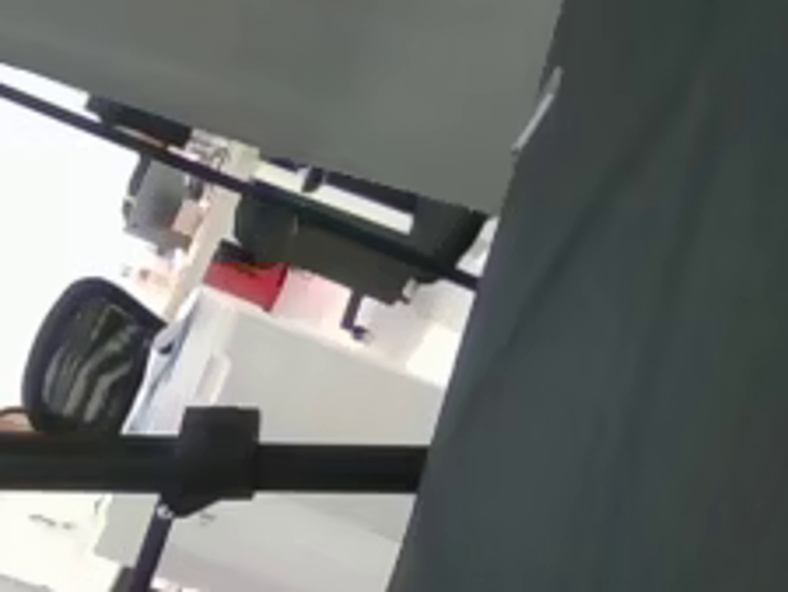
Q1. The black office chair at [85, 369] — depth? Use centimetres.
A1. Estimated at 359.9 cm.

